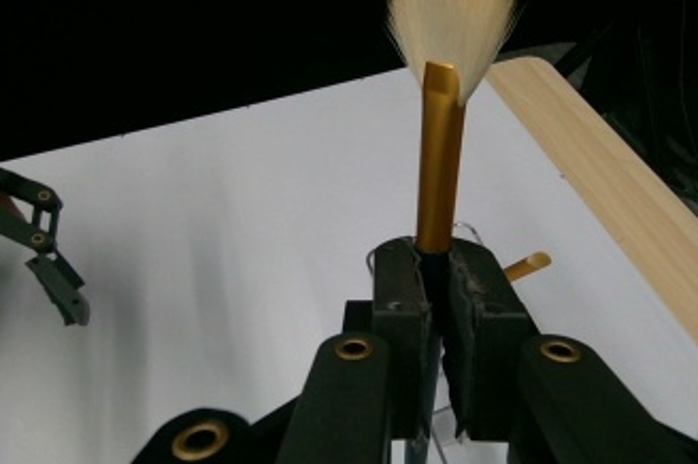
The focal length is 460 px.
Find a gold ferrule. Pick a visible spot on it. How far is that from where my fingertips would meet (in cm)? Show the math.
Where the fingertips would meet: pixel (419, 267), depth ≈ 11.2 cm
Gold ferrule: pixel (443, 113), depth ≈ 8.2 cm
Forward = object depth - fingertip depth = 8.2 - 11.2 = -3.0 cm
Right of the fingertips ≈ 0.2 cm
Down from the fingertips ≈ -2.9 cm
Total distance = sqrt(forward^2 + right^2 + down^2) = sqrt((-3.0)^2 + 0.2^2 + (-2.9)^2) = 4.2 cm
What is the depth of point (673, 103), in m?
1.243
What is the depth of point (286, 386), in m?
0.306
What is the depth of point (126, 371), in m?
0.315
